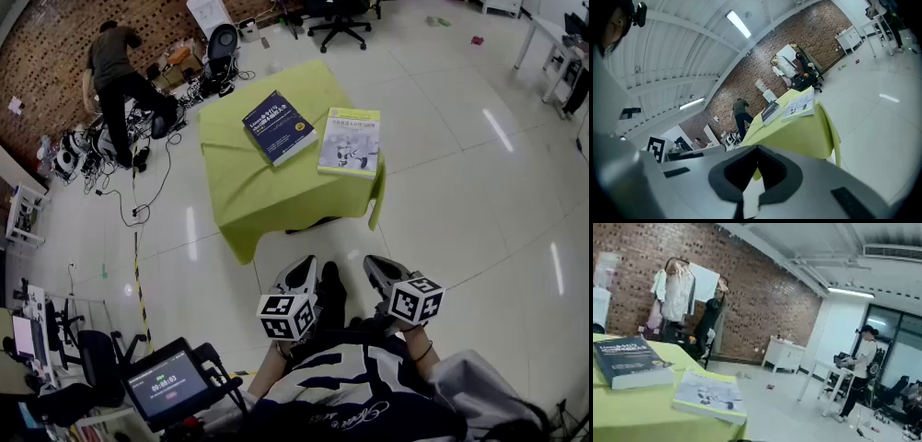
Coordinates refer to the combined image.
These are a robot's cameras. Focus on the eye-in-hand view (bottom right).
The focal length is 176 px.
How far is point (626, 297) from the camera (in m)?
2.38
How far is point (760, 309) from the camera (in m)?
3.94
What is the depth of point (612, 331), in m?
2.42
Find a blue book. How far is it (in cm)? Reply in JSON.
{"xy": [629, 361], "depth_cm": 45.3}
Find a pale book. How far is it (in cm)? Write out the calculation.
Position in the image: (708, 395)
Endpoints: (678, 388), (743, 404)
Apparent size = sqrt((743 - 678)^2 + (404 - 388)^2) = 67 px
Physical size: about 18.9 cm
Distance from the camera = focal length * physical size / apparent size = 176 * 18.9 / 67 = 49.6 cm
